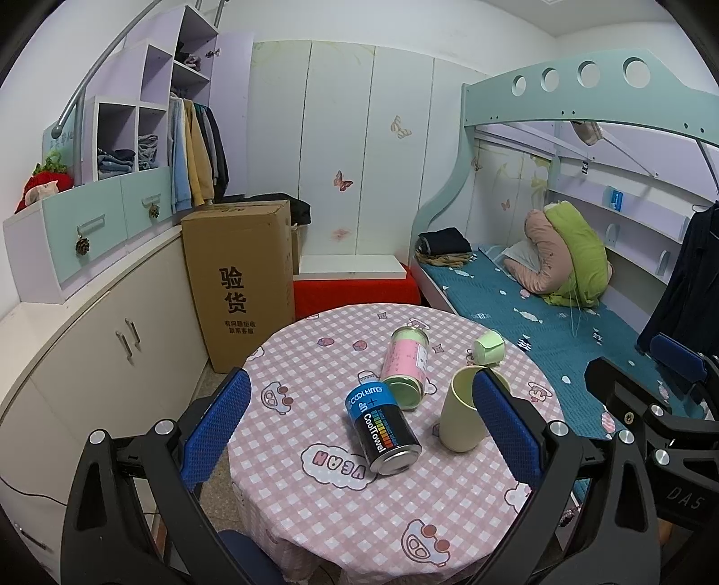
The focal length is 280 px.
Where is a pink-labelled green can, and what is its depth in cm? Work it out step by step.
Location: (405, 360)
Edges: (383, 365), (426, 370)
Apparent size = sqrt((426 - 383)**2 + (370 - 365)**2) = 43 px
True size ~ 6.5 cm
Depth = focal length * true size / apparent size = 280 * 6.5 / 43 = 42.3 cm
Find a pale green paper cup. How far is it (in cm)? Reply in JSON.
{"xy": [463, 429], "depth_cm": 29.2}
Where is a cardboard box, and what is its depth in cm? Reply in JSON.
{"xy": [238, 246], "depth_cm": 105.1}
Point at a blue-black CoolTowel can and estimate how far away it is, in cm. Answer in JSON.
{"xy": [390, 445], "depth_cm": 27.2}
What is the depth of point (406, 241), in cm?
192.7
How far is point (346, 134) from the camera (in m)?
1.543
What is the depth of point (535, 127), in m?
1.536
